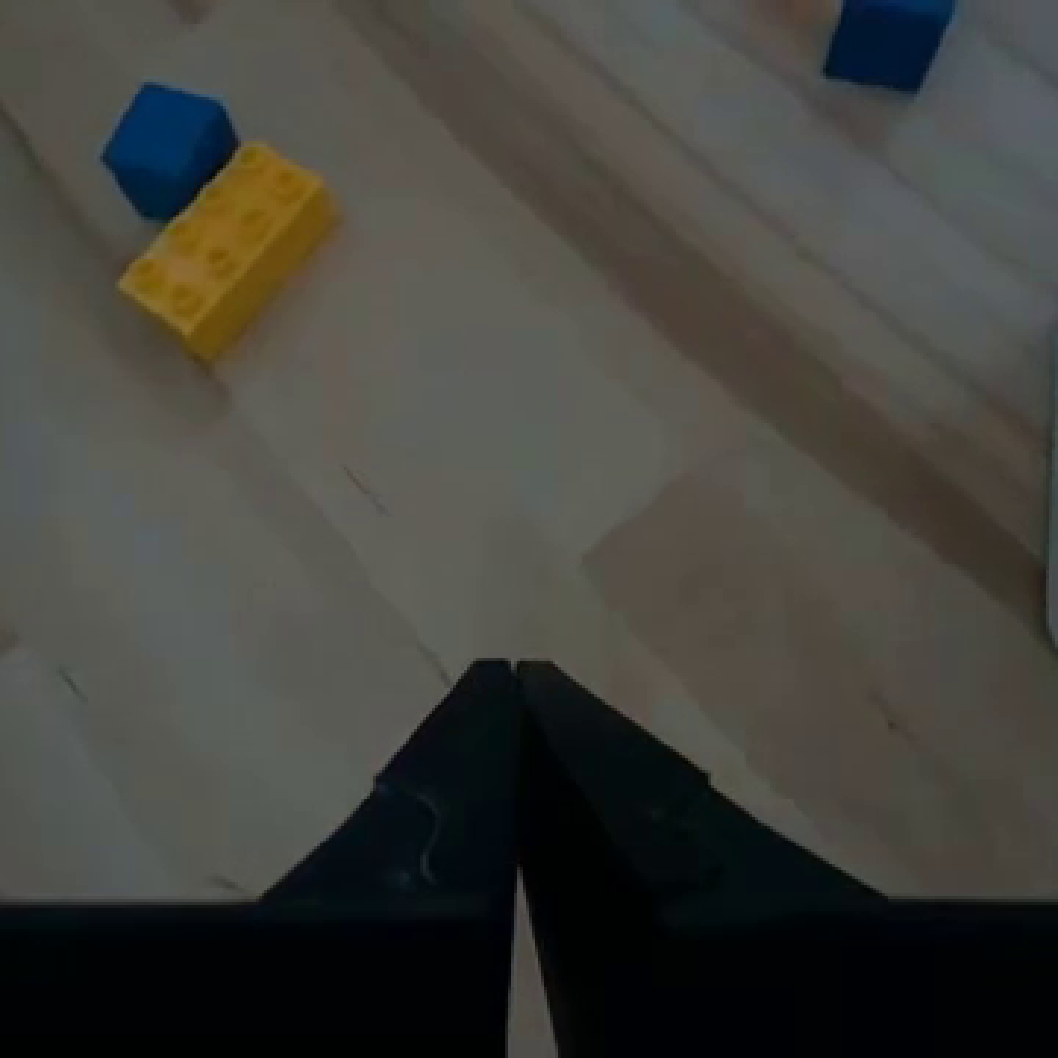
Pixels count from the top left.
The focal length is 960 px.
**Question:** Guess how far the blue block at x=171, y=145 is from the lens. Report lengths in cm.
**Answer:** Roughly 29.0 cm

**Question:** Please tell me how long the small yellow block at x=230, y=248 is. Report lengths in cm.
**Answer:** Roughly 6.3 cm

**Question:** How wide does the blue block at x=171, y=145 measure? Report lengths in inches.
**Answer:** Roughly 1.5 in

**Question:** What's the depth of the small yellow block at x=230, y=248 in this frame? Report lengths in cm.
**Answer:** Roughly 28.5 cm

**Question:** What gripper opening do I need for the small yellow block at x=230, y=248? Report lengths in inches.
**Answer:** Roughly 1.4 in

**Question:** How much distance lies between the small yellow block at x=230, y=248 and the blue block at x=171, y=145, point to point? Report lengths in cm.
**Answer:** Roughly 3.9 cm

